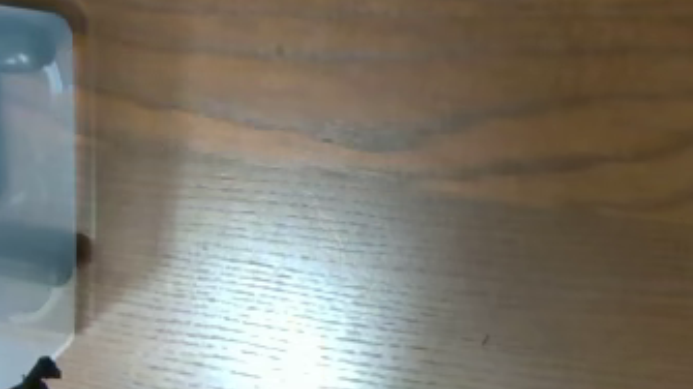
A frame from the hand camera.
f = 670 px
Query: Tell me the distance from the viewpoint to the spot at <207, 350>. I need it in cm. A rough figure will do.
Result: 33 cm
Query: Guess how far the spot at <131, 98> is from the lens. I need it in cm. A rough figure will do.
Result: 31 cm
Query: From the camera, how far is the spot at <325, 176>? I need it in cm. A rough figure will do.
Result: 29 cm
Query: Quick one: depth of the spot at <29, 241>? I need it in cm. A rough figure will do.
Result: 32 cm
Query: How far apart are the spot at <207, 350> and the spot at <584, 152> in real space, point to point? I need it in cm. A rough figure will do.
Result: 20 cm
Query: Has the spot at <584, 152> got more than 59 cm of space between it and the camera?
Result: no
